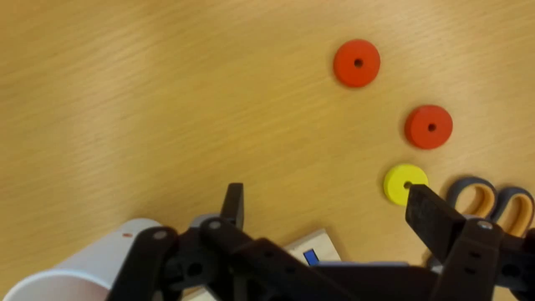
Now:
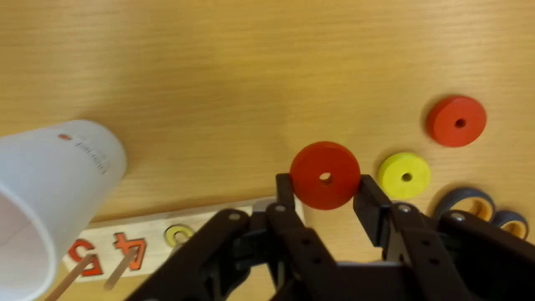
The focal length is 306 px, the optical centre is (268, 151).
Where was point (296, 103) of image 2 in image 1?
[296, 153]
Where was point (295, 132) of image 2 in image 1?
[303, 176]
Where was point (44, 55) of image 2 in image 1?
[95, 177]
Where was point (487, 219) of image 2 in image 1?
[492, 200]
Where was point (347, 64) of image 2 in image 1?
[325, 111]
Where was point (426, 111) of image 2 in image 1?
[402, 125]
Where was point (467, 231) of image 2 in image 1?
on the gripper
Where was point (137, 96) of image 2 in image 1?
[171, 186]
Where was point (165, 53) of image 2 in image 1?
[185, 147]
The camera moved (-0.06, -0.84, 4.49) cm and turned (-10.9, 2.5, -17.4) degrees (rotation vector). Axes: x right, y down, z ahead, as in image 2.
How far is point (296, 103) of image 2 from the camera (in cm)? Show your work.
Match in image 1: (296, 153)
Lens distortion: small
Corrected for the turn = (296, 153) rotated by (10.9, -2.5, 17.4) degrees = (290, 102)
Parallax in x = 290 - 296 = -6 px, too small to triangulate
Estimated depth ≈ 22.2 cm
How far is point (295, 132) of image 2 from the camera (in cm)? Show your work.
Match in image 1: (303, 176)
Lens distortion: small
Corrected for the turn = (303, 176) rotated by (10.9, -2.5, 17.4) degrees = (289, 126)
Parallax in x = 289 - 295 = -6 px, too small to triangulate
Estimated depth ≈ 23.1 cm
